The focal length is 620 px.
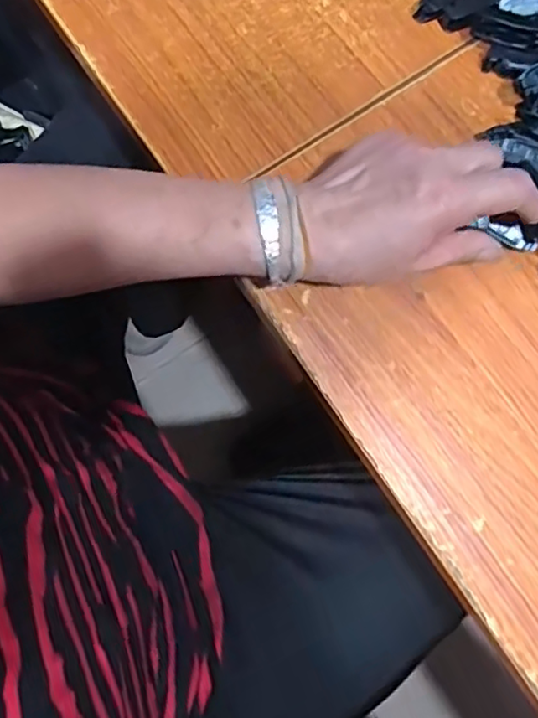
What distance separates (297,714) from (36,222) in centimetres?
35.0

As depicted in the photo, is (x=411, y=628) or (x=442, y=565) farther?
(x=411, y=628)

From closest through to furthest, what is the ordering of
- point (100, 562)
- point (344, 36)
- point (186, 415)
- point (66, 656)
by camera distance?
point (66, 656) → point (100, 562) → point (344, 36) → point (186, 415)

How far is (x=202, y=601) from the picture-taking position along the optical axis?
17.15 inches

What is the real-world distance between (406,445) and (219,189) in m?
0.18

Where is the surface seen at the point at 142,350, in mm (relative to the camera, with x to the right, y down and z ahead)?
(-193, -19, 938)

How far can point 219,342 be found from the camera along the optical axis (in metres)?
0.97

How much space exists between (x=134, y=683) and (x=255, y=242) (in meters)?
0.23

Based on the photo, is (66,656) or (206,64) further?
(206,64)

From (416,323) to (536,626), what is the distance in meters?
0.17

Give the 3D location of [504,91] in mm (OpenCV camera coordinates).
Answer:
(163, -186, 405)

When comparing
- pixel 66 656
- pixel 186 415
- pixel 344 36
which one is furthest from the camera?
pixel 186 415

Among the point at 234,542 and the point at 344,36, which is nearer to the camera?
the point at 344,36

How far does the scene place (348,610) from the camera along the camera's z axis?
45.8 cm

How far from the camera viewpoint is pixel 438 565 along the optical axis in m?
0.37

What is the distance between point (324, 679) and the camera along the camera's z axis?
450mm

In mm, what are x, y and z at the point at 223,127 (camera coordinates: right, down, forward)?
(-31, -158, 396)

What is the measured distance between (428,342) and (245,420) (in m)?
0.57

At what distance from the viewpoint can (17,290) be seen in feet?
1.08

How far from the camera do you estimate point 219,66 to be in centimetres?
40.1

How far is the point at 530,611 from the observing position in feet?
1.22

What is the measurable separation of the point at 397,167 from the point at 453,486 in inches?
7.27

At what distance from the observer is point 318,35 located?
405 mm
